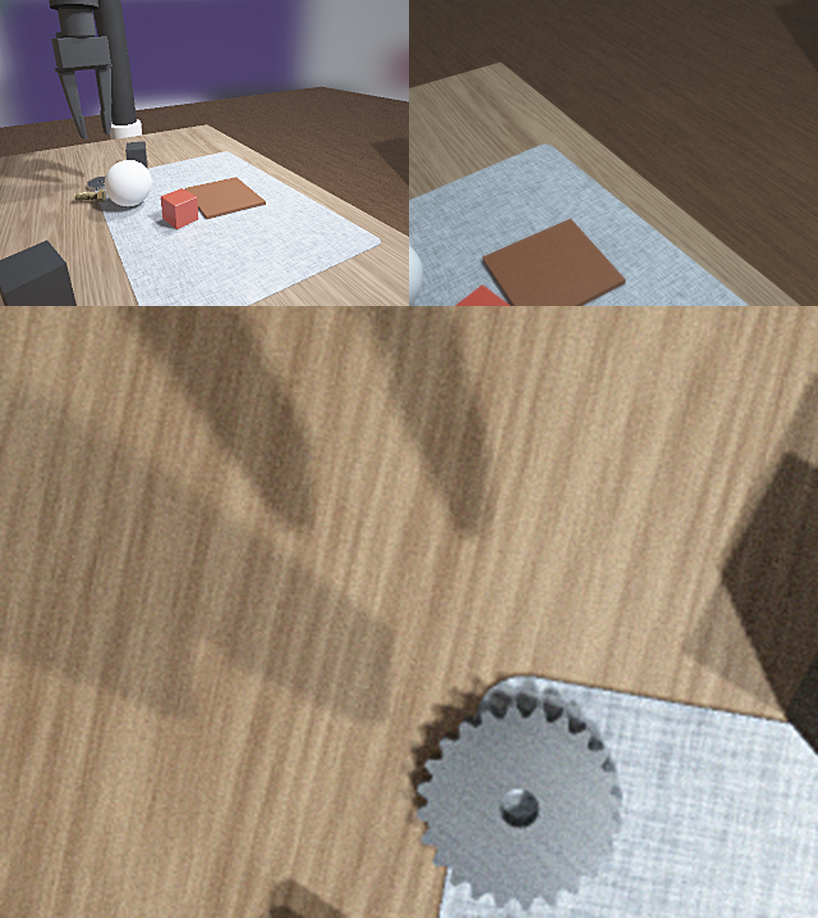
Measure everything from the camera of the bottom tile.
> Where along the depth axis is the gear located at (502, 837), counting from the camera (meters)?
0.233 m
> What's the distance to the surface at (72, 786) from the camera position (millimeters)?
259 mm
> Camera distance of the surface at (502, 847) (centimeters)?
23.4 cm
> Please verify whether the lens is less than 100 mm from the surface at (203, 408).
No
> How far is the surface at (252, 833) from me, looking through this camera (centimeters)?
25.2 cm
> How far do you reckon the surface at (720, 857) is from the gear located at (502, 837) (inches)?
2.0 in
